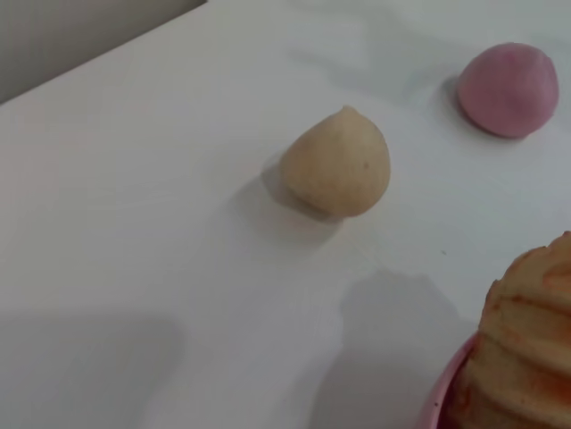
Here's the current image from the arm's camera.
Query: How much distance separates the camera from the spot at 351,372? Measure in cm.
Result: The spot at 351,372 sits about 26.0 cm away.
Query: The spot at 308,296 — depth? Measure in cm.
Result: That's 27.6 cm.
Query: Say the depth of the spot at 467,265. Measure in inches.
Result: Roughly 12.1 in.
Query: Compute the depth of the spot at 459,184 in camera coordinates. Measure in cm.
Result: Looks like 34.1 cm.
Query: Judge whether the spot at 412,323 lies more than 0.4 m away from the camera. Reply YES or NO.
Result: NO
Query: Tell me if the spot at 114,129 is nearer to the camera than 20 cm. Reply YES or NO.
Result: NO
